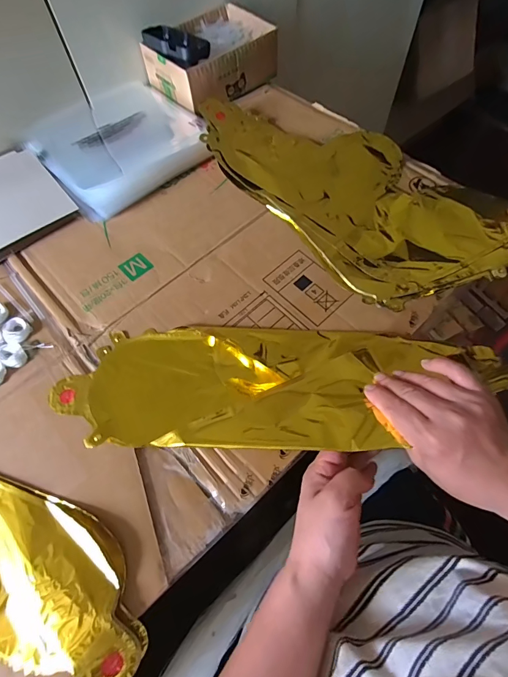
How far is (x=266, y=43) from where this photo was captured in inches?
23.61

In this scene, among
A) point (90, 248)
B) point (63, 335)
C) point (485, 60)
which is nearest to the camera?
point (63, 335)

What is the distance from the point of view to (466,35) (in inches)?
49.47

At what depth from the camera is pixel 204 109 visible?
1.790ft

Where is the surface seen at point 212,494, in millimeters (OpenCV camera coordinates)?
(-39, 147, 346)

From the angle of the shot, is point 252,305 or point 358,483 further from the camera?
point 252,305

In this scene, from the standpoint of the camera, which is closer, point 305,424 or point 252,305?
point 305,424

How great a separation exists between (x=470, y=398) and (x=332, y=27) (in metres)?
1.64

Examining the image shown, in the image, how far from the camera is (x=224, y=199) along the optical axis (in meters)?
0.51

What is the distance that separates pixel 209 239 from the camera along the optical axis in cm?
47.8

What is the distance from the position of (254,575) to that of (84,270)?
440 mm

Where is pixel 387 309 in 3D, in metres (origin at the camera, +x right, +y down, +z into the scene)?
(0.154, -0.034, 0.426)

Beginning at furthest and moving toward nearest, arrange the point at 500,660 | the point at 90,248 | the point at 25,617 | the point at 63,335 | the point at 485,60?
1. the point at 485,60
2. the point at 90,248
3. the point at 63,335
4. the point at 25,617
5. the point at 500,660

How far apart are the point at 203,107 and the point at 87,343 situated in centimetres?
38.8

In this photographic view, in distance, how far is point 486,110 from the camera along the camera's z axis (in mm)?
1767

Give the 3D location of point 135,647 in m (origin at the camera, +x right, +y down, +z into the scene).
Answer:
(-0.093, 0.243, 0.289)

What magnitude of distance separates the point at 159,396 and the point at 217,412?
0.07 meters

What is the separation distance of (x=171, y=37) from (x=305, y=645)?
0.80 m

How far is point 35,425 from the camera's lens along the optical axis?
0.37 metres

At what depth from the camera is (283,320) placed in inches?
16.66

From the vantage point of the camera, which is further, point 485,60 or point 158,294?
point 485,60

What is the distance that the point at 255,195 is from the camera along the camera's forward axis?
50.7 cm

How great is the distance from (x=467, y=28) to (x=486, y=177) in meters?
0.86
